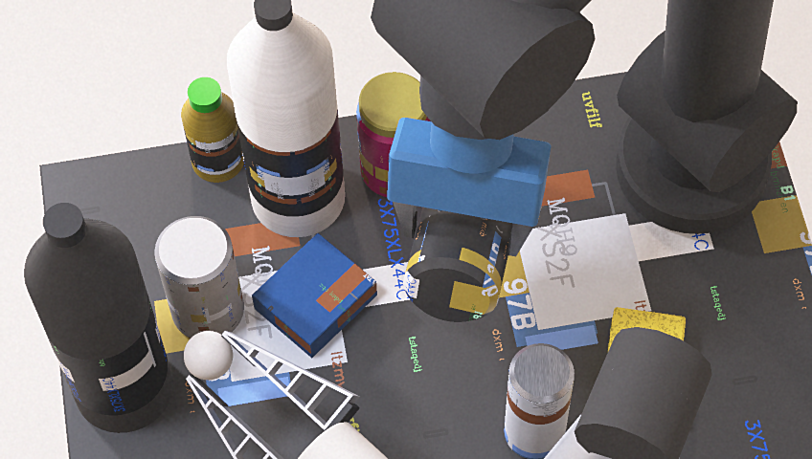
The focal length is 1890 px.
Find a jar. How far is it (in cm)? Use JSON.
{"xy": [457, 265], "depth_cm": 145.3}
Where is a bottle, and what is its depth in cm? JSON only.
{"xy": [287, 120], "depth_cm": 156.8}
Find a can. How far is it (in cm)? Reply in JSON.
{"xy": [199, 275], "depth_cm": 159.5}
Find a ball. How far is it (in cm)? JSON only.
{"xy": [208, 355], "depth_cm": 151.4}
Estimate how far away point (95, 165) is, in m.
1.79
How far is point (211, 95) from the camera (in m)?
1.68
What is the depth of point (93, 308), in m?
1.45
